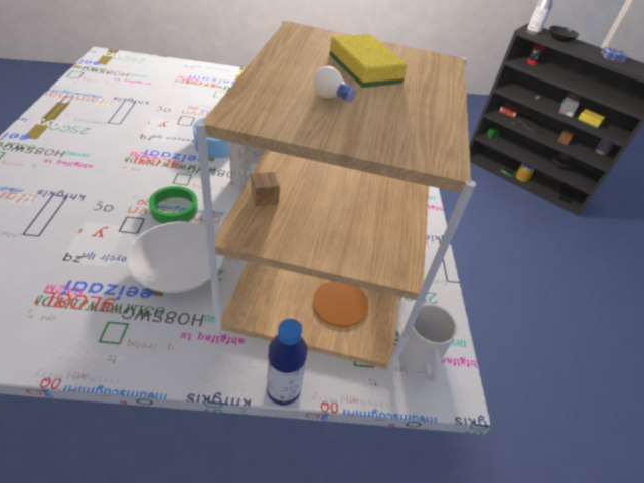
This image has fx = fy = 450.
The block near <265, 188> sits 62 centimeters from the camera.
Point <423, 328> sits 74 centimeters from the camera.
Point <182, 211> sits 86 centimeters from the camera.
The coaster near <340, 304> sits 76 centimeters from the camera.
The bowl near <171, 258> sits 81 centimeters from the camera.
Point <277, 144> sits 45 centimeters from the camera.
